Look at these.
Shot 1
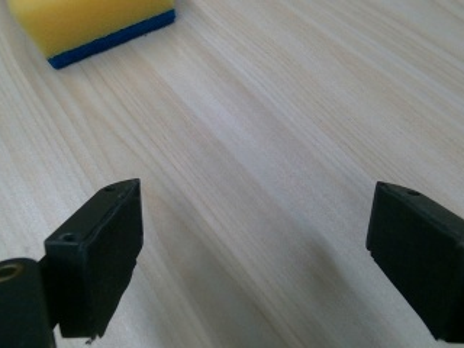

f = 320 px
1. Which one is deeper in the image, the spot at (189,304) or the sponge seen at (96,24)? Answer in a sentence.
Of the sponge seen at (96,24) and the spot at (189,304), the more distant from the viewpoint is the sponge seen at (96,24).
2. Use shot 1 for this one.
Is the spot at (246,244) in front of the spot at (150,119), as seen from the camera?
yes
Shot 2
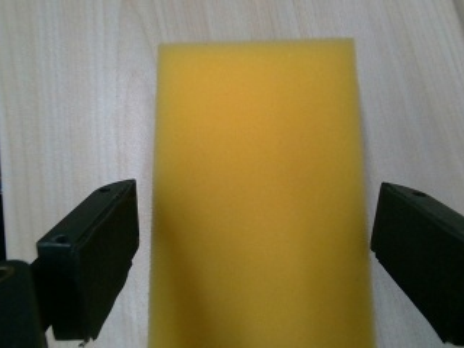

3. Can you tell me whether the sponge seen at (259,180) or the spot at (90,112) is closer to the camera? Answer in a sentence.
Of the sponge seen at (259,180) and the spot at (90,112), the camera is closer to the sponge seen at (259,180).
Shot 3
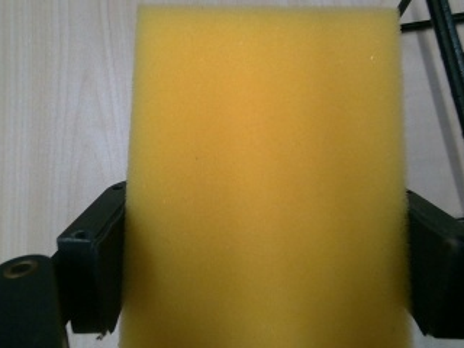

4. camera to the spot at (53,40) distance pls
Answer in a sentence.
The distance from the camera to the spot at (53,40) is 7.2 inches.
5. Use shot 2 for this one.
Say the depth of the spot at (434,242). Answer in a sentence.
The spot at (434,242) appears at a camera distance of 2.7 inches.
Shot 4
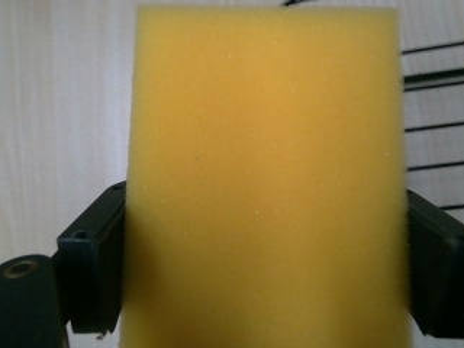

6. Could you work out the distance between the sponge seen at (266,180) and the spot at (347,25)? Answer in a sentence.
The direct distance between the sponge seen at (266,180) and the spot at (347,25) works out to 1.6 inches.
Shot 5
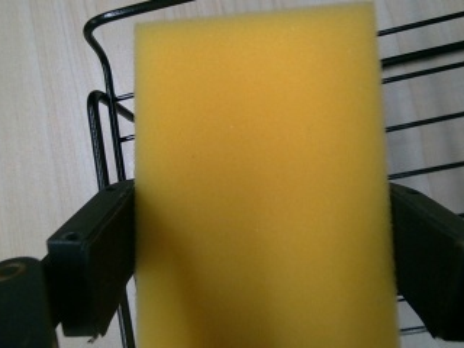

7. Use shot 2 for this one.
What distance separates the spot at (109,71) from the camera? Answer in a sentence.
From the lens, the spot at (109,71) is about 5.8 inches away.
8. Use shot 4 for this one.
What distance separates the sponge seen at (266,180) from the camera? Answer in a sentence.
From the lens, the sponge seen at (266,180) is about 2.8 inches away.
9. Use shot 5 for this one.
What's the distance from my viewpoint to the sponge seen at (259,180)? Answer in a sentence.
The distance between the lens and the sponge seen at (259,180) is 3.0 inches.
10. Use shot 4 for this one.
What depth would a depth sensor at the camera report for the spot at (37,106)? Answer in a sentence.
Relative to the camera, the spot at (37,106) sits at a depth of 7.6 inches.
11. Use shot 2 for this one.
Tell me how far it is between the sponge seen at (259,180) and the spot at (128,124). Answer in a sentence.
As the crow flies, the sponge seen at (259,180) to the spot at (128,124) is 3.2 inches.
